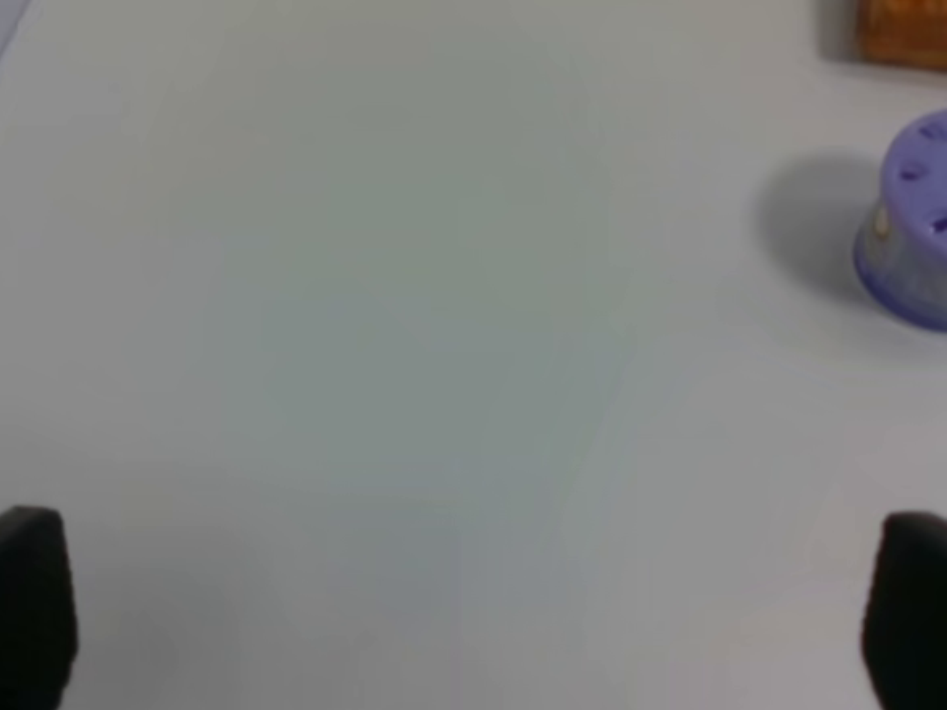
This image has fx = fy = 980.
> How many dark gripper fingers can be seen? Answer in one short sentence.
Two dark gripper fingers can be seen.
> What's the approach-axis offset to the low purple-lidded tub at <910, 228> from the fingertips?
Approx. 9.2 inches.
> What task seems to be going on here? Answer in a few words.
Perhaps tabletop pick-and-place; nothing is gripped yet.
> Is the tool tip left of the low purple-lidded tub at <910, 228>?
yep
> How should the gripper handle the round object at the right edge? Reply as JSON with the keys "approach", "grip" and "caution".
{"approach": "move right until the whole object is in view, then come down from above", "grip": "close the fingers on opposite sides of it with gentle force", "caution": "avoid squeezing hard or tipping it over"}
